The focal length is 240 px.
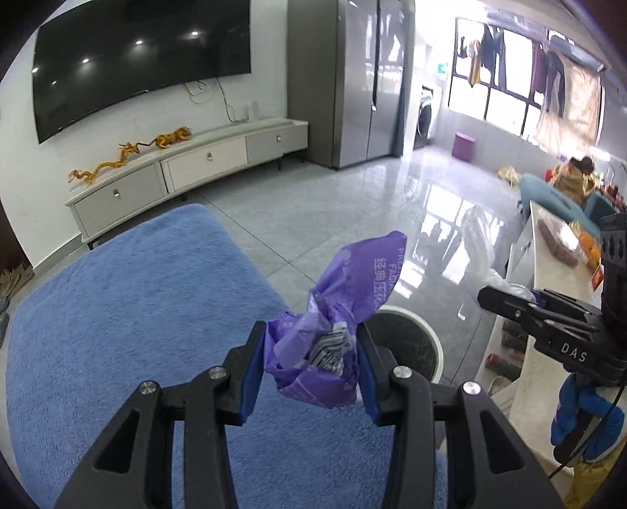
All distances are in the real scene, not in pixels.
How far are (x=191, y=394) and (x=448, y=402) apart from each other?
86 millimetres

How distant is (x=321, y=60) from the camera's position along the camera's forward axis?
52.46 inches

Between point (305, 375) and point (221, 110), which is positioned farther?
point (221, 110)

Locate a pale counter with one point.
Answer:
(557,282)

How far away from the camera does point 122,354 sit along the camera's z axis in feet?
0.73

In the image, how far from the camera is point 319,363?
8.7 cm

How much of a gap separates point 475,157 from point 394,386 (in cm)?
390.8

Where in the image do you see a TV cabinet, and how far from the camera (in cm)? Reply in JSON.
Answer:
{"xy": [187, 164], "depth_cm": 128.5}

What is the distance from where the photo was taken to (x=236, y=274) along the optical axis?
1.078ft

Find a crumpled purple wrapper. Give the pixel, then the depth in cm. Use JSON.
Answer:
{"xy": [333, 324], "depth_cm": 9.6}

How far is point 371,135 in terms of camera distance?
6.169 ft

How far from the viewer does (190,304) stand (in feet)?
0.94

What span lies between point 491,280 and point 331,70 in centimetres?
185.6

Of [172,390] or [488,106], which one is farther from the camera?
[488,106]

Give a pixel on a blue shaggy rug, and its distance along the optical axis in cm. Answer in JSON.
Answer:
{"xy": [128, 313], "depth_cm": 26.7}

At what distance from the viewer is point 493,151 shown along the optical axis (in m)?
2.42

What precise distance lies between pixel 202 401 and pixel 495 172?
395.7cm

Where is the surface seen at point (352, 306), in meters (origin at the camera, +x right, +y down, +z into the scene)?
(0.020, 0.020, 0.109)

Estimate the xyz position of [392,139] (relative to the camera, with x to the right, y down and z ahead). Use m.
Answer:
(0.847, -1.284, 2.146)

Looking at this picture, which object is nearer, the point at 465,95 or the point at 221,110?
the point at 221,110

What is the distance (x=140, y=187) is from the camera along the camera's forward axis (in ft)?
3.66
